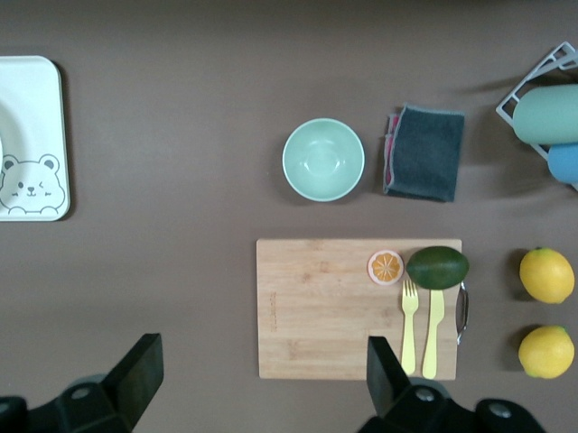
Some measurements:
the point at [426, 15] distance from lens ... 53.5 centimeters
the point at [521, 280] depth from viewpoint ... 54.9 centimeters
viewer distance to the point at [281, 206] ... 57.3 centimeters
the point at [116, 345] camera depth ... 61.1 centimeters
